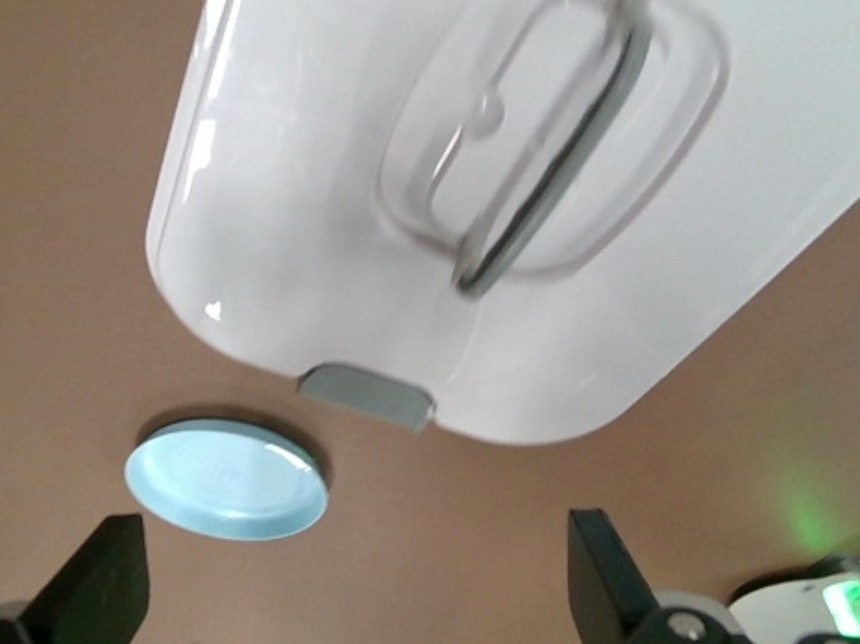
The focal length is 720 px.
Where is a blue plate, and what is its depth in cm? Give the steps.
Pixel: (219, 478)
Opposite edges: (126, 480), (322, 480)
Span in pixels = 322 − 126 = 196 px
Physical span ≈ 18.5 cm
Distance from the camera = focal length × physical span / span in pixels = 720 × 18.5 / 196 = 68.0 cm
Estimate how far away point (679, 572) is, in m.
0.76
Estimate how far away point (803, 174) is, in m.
0.25
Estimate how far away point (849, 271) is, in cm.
48.0
